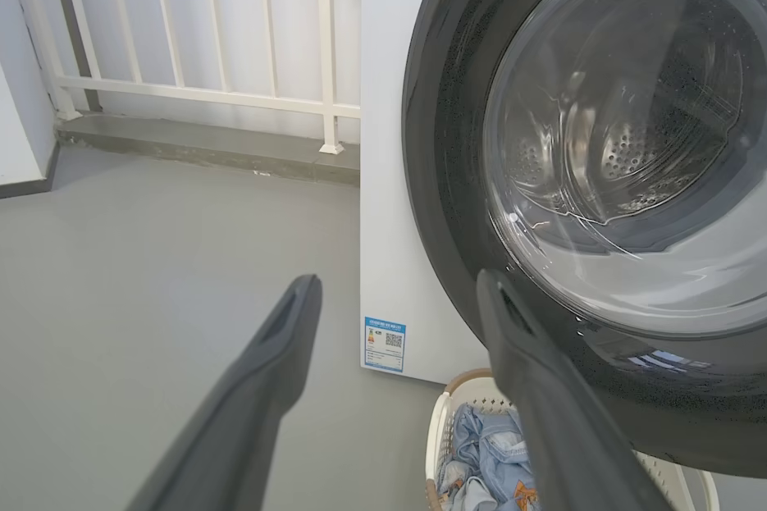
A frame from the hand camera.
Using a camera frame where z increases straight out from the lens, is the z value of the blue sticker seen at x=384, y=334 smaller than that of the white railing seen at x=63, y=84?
yes
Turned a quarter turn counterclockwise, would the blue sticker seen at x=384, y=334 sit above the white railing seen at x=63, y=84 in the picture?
yes
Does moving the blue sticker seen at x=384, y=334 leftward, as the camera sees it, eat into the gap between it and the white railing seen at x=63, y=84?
yes
